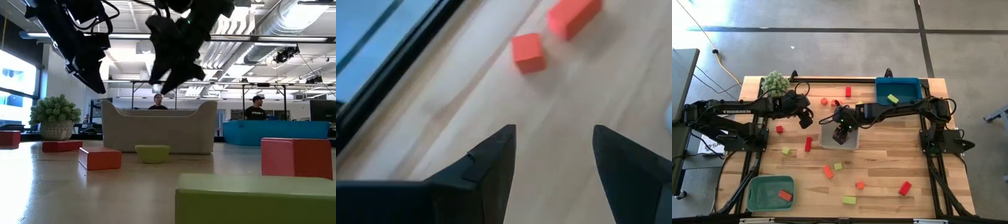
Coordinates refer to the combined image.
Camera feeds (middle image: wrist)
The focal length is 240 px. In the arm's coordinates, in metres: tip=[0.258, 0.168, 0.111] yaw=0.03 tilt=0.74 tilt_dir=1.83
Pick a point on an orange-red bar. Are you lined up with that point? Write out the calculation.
Orange-red bar: at (576, 8)
Going straight down, the gripper lands at: (575, 162)
Error right in the image: about 0.012 m
Error up in the image: about 0.153 m
Image right, in the arm's axes = (cos(yaw), sin(yaw)) = (cos(0.03), sin(0.03)) = (1.000, 0.030)
Image up, in the arm's axes = (-sin(yaw), cos(yaw)) = (-0.030, 1.000)
Move = error right * image right + error up * image up = 0.012 * (1.000, 0.030) + 0.153 * (-0.030, 1.000) = (0.007, 0.153) m
Goal = tip + move = (0.258, 0.168) + (0.007, 0.153) = (0.265, 0.321) m
Distance to move = sqrt(0.007^2 + 0.153^2) = 0.153 m
Lined up (within 0.02 m)? 0.153 >= 0.02, so no
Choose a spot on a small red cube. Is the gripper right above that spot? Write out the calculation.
Small red cube: at (528, 52)
Going straight down, the gripper lands at: (575, 162)
Error right in the image: about -0.039 m
Error up in the image: about 0.104 m
Image right, in the arm's axes = (cos(yaw), sin(yaw)) = (cos(0.03), sin(0.03)) = (1.000, 0.030)
Image up, in the arm's axes = (-sin(yaw), cos(yaw)) = (-0.030, 1.000)
Move = error right * image right + error up * image up = -0.039 * (1.000, 0.030) + 0.104 * (-0.030, 1.000) = (-0.042, 0.103) m
Goal = tip + move = (0.258, 0.168) + (-0.042, 0.103) = (0.216, 0.271) m
Distance to move = sqrt((-0.042)^2 + 0.103^2) = 0.111 m
Lined up (within 0.02 m)? 0.111 >= 0.02, so no
